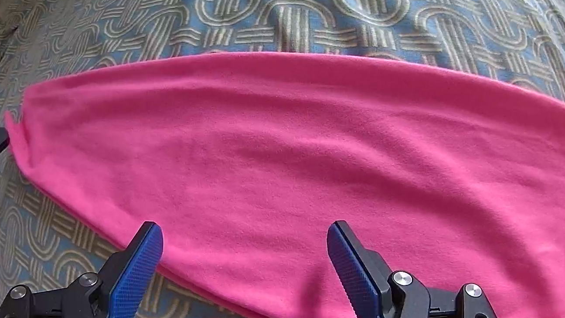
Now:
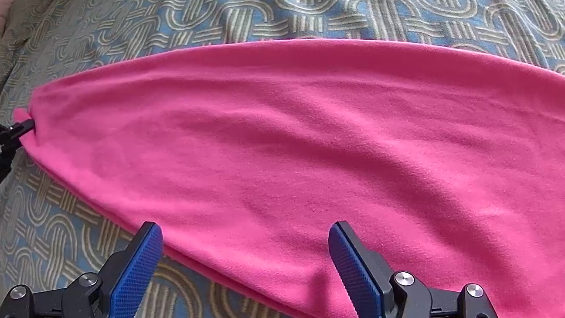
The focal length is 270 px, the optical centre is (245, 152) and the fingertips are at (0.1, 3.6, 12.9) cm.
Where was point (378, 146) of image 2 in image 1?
[468, 191]
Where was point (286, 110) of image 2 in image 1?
[374, 145]
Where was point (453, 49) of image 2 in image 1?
[519, 88]
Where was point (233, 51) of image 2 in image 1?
[300, 62]
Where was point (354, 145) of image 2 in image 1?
[448, 189]
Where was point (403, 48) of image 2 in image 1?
[484, 85]
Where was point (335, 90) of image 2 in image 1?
[423, 124]
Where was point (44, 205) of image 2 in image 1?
[50, 236]
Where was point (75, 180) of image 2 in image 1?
[89, 211]
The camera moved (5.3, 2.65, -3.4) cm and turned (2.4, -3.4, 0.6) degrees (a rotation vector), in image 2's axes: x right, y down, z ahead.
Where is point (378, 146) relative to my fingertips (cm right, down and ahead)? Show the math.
Match in image 1: (468, 191)
Lens distortion: too large to triangulate
Depth by eye ~ 12.9 cm
Right of the camera ~ 6.9 cm
Down from the camera ~ -0.3 cm
From the fingertips = (right, down, depth) - fingertips = (6.9, -0.3, 12.9) - (0.1, 3.6, 12.9) = (6.8, -3.9, 0.0) cm
Between the fingers? no
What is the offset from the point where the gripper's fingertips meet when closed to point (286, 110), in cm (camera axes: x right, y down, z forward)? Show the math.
Match in image 1: (374, 145)
Lens distortion: too large to triangulate
Depth by eye ~ 16.0 cm
Right of the camera = (x - centre x) * depth / focal length = (286 - 245) * 16.0 / 270 = 2.4 cm
Down from the camera = (y - centre y) * depth / focal length = (110 - 152) * 16.0 / 270 = -2.5 cm
From the fingertips = (right, down, depth) - fingertips = (2.4, -2.5, 16.0) - (0.1, 3.6, 12.9) = (2.3, -6.1, 3.1) cm
Between the fingers? no
